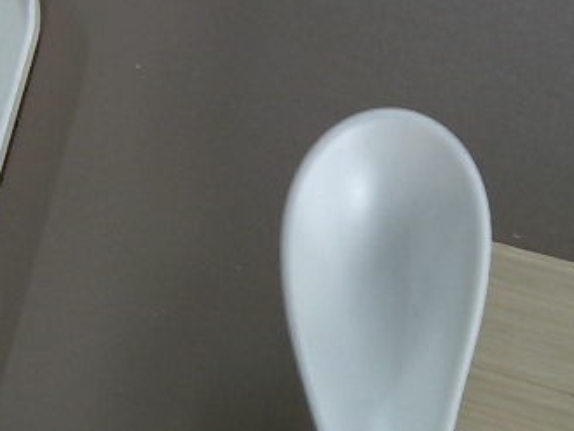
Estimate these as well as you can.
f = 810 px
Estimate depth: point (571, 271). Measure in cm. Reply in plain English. It's about 26.0 centimeters away.
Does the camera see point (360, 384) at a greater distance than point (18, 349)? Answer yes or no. no
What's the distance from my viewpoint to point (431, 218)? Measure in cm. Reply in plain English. I'd estimate 18.7 centimeters.
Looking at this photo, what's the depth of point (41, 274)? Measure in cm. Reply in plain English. It's roughly 30.5 centimeters from the lens.
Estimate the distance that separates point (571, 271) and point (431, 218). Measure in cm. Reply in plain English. ~9.5 centimeters
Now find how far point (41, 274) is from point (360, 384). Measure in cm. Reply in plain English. 18.1 centimeters
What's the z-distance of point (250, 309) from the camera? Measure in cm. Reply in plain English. About 29.2 centimeters from the camera.
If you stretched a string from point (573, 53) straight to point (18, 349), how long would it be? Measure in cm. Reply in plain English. Roughly 22.8 centimeters.
